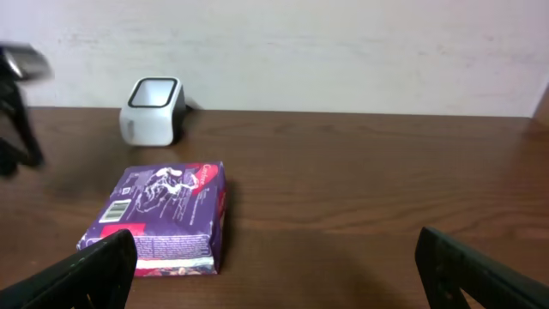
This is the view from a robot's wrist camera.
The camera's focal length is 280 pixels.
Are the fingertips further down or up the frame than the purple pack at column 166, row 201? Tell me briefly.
The fingertips are further down in the frame.
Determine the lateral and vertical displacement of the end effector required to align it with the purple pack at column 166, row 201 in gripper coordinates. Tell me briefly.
You'd move 0.102 metres to the left and 0.081 metres down.
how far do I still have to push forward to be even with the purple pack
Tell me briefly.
About 0.150 metres along the axis.
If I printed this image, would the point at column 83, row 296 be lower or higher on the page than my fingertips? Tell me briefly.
The point at column 83, row 296 is lower in the image.
